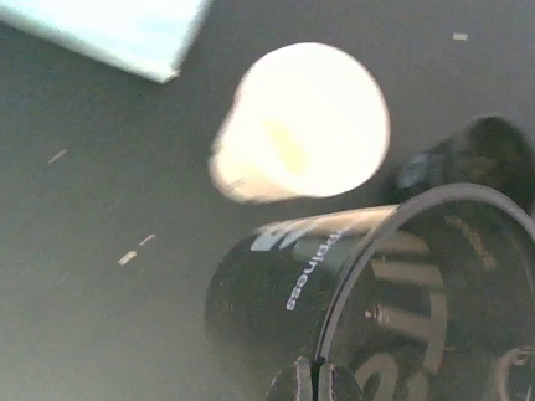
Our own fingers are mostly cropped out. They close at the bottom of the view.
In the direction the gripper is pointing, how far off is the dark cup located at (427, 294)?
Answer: approx. 69 mm
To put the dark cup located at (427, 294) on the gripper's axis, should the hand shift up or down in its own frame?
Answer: down
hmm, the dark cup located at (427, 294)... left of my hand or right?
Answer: right
